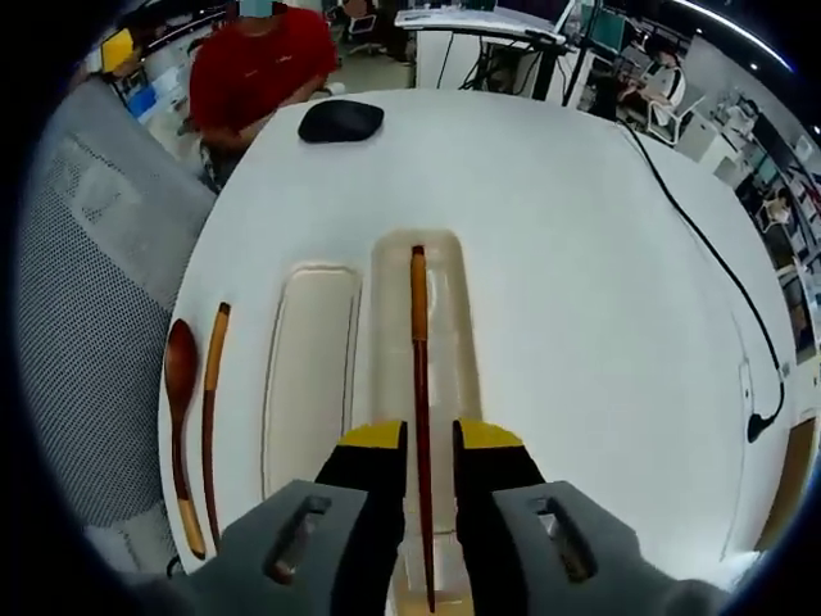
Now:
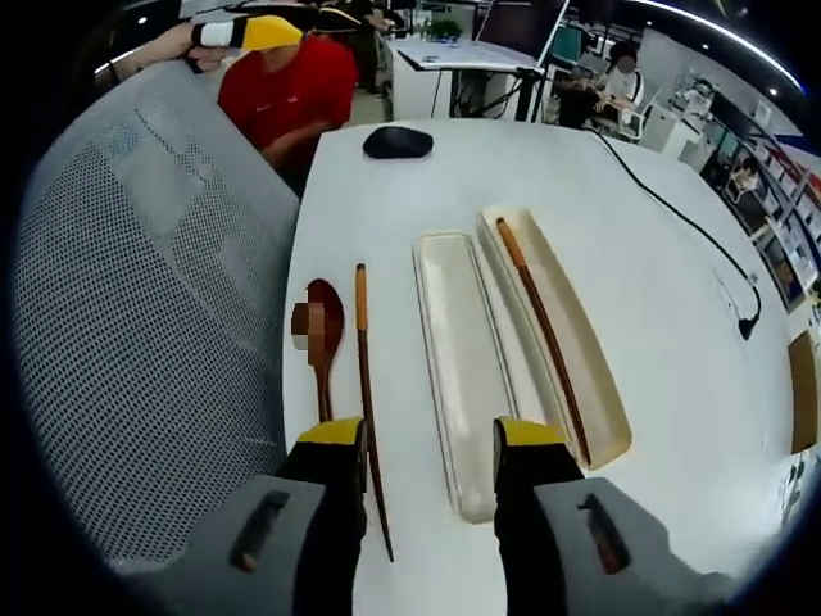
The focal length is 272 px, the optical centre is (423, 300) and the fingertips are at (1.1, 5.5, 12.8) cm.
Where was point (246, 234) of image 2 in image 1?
[143, 253]
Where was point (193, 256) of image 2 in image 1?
[87, 284]
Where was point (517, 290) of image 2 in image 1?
[394, 359]
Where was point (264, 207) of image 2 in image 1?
[168, 216]
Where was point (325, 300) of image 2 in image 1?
[183, 347]
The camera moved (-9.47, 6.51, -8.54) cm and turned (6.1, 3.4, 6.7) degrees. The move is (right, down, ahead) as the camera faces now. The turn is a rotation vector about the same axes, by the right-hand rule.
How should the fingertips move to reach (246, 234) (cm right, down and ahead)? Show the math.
In image 1: (143, 253)
Lens distortion: too large to triangulate
Depth ≈ 21.1 cm
Right of the camera ≈ -16.6 cm
Down from the camera ≈ -6.3 cm
From the fingertips = (right, down, depth) - fingertips = (-16.6, -6.3, 21.1) - (1.1, 5.5, 12.8) = (-17.7, -11.8, 8.3) cm
Is that point where the fingertips would close? no
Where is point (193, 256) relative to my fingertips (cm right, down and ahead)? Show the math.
In image 1: (87, 284)
Lens distortion: too large to triangulate
Depth ≈ 14.7 cm
Right of the camera ≈ -17.3 cm
Down from the camera ≈ -3.4 cm
From the fingertips = (right, down, depth) - fingertips = (-17.3, -3.4, 14.7) - (1.1, 5.5, 12.8) = (-18.4, -8.9, 1.9) cm
Is that point where the fingertips would close? no
